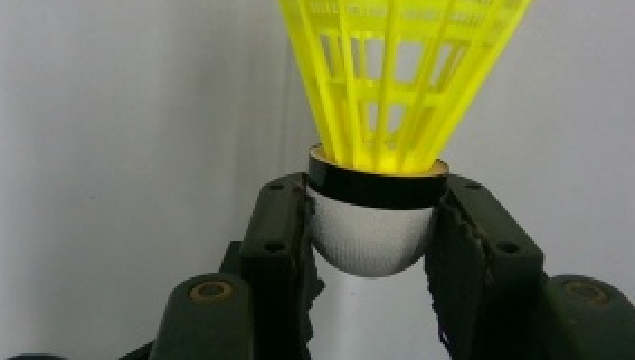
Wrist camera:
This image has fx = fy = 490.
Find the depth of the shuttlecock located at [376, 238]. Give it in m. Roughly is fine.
0.09 metres.
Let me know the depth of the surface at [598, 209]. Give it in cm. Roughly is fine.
16 centimetres.
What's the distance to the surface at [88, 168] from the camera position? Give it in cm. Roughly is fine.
16 centimetres.
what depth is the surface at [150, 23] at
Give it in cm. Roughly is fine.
15 centimetres.
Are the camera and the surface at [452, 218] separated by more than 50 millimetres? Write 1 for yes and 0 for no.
1
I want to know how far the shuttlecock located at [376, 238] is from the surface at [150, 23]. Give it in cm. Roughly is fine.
11 centimetres.
